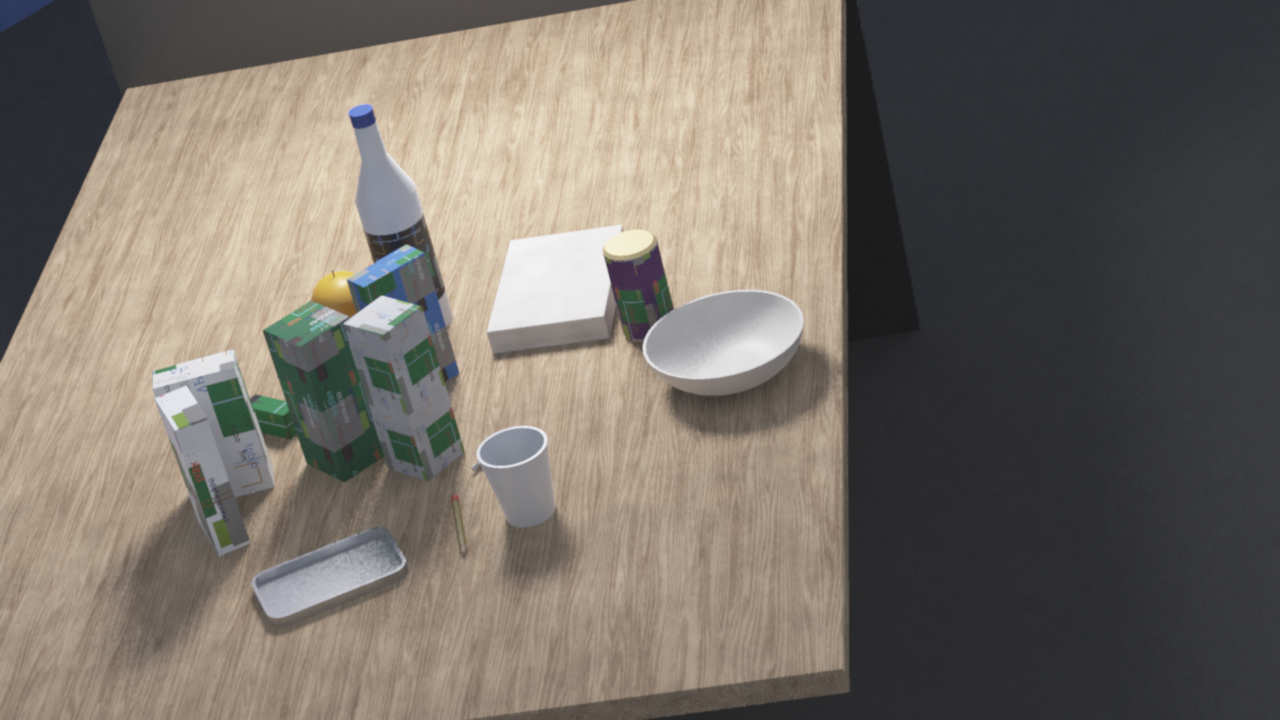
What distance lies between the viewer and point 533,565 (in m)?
3.10

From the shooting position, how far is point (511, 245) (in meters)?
3.65

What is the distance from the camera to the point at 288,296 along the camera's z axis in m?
3.73

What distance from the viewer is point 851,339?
4.58 meters

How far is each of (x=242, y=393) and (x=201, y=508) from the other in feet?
0.48

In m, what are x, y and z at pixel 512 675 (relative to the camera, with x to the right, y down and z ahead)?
(-0.130, 0.321, 2.939)

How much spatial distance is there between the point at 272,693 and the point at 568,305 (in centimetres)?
70.4

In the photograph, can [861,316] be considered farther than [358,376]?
Yes

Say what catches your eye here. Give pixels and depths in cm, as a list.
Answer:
- box (202, 470): 319.1 cm
- bowl (724, 341): 338.7 cm

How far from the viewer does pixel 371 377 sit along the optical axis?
3244mm

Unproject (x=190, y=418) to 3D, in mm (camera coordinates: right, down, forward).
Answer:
(-493, 64, 3172)

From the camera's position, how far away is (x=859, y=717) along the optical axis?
3.78m

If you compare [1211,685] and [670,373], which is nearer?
[670,373]

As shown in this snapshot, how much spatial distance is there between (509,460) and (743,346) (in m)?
0.35

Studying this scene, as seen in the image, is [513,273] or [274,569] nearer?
[274,569]

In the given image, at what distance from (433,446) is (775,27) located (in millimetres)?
1090

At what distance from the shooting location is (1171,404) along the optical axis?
166.87 inches

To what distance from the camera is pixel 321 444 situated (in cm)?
331.4
